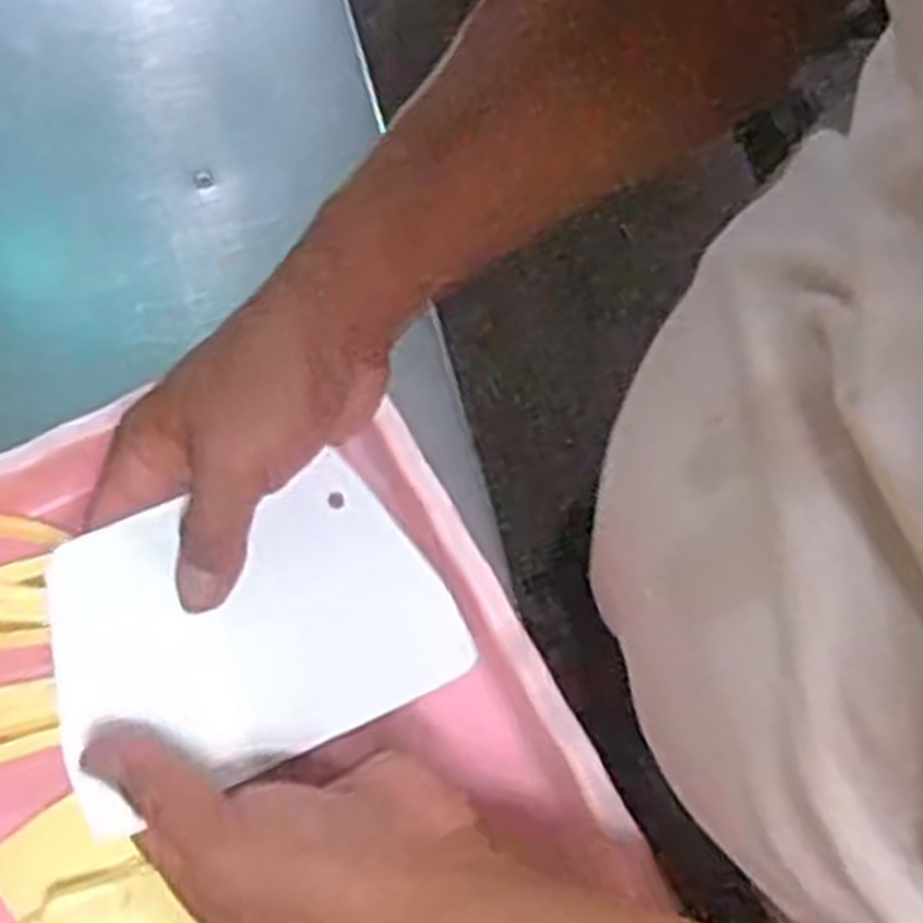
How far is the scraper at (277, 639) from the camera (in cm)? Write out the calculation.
Edge pixels: (62, 757), (442, 578)
Actual size ≈ 15.6 cm
Size in pixels = √((442 - 62)² + (757 - 578)²) = 420 px
Focal length ≈ 1230 px
Distance from the camera = focal length × actual size / size in pixels = 1230 × 15.6 / 420 = 45.7 cm
